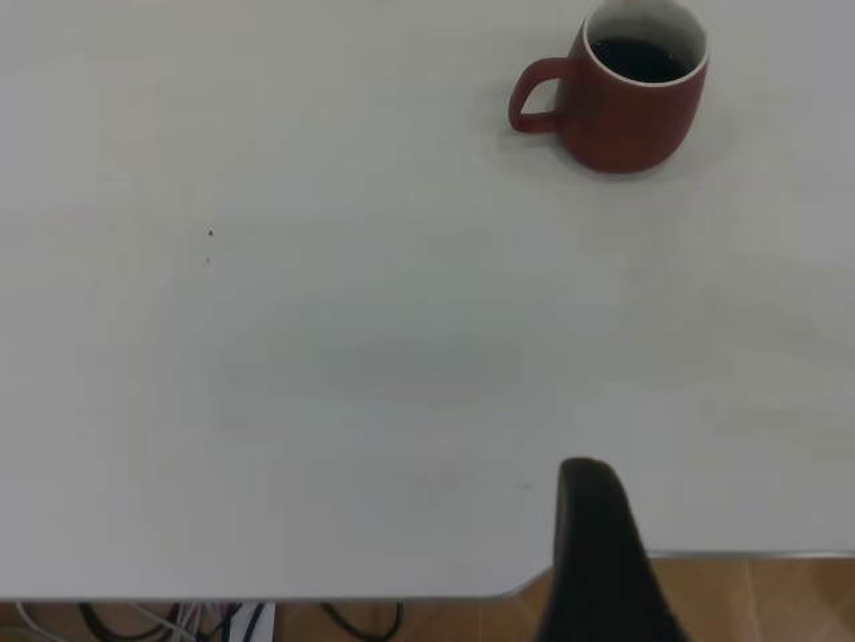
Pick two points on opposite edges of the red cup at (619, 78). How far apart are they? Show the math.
Physical span ≈ 9.1 cm
Endpoints: (569, 52), (693, 117)
Span in the image = sqrt((693 - 569)^2 + (117 - 52)^2) = 140 px
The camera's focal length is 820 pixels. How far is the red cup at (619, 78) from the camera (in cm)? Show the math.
Depth = focal length * physical span / span in the image = 820 * 9.1 / 140 = 53.3 cm
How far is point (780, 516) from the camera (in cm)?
47.0
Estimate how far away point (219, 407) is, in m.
0.503
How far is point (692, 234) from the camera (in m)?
0.553
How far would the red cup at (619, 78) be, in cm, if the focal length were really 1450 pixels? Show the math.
Depth = focal length * physical span / span in the image = 1450 * 9.1 / 140 = 94.2 cm
